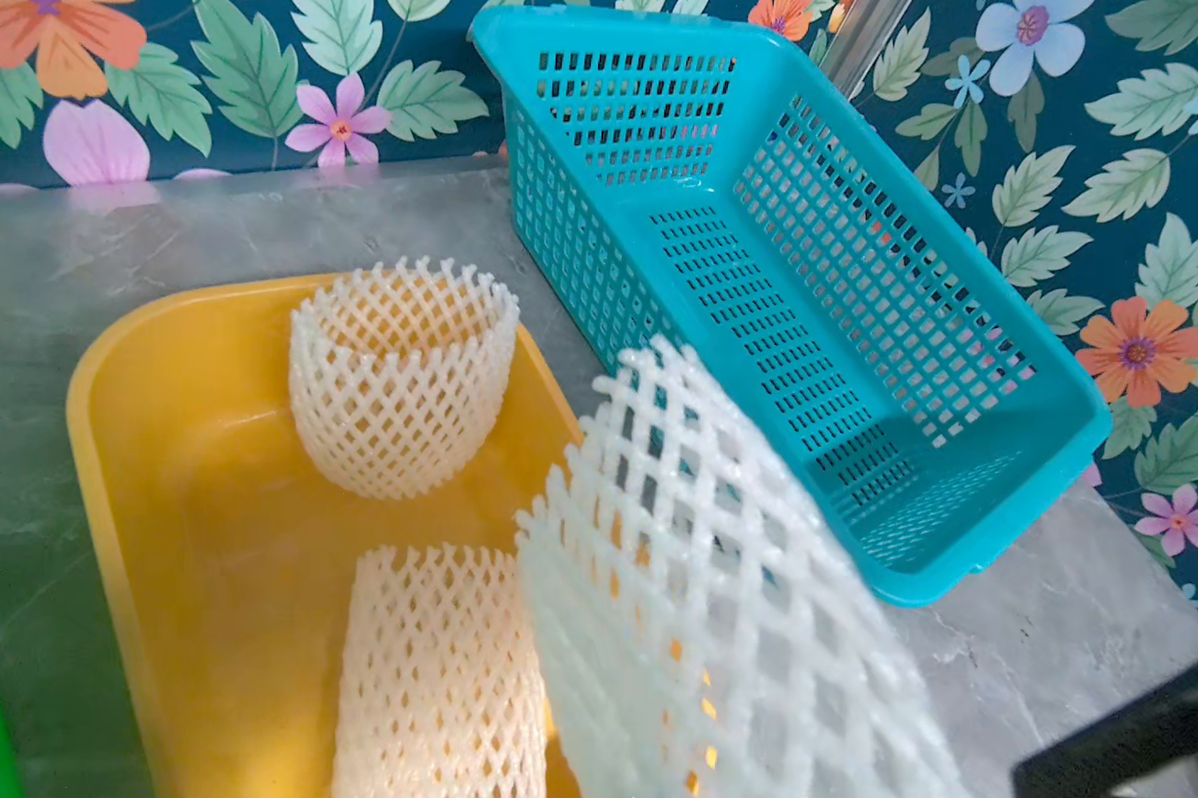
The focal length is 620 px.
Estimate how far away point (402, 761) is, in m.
0.213
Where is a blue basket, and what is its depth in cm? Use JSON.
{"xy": [754, 267], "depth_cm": 48.4}
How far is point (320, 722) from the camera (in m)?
0.234
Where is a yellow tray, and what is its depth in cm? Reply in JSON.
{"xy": [182, 506], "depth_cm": 25.1}
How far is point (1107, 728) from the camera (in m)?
0.105
